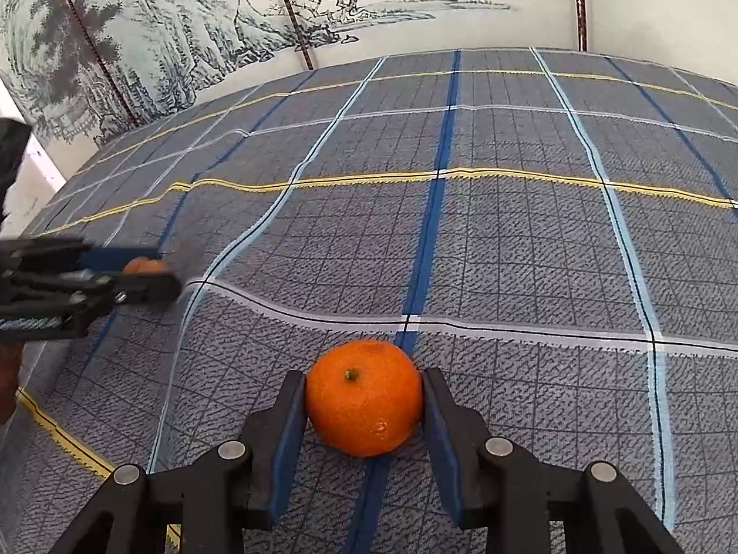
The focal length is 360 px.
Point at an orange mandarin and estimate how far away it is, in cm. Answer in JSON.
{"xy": [363, 396], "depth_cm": 9.9}
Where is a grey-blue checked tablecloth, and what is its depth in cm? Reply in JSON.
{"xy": [541, 242], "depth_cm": 15.7}
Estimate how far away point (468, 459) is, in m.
0.075
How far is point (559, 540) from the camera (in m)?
0.083
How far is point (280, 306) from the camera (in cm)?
17.1
